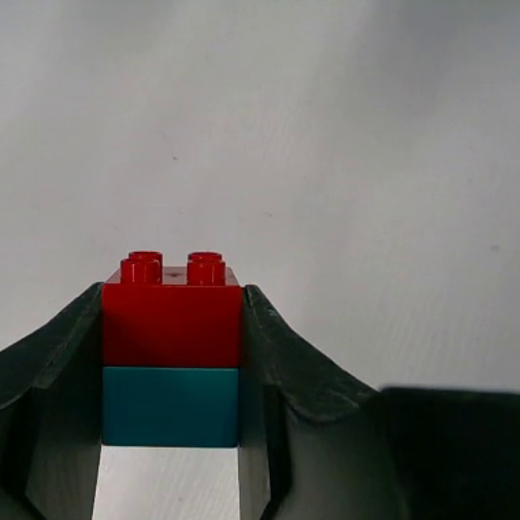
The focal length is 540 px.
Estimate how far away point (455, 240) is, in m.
0.308
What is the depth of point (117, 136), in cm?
34.2
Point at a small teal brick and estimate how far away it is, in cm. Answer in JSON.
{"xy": [162, 407], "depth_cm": 12.0}
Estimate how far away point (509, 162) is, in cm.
31.9
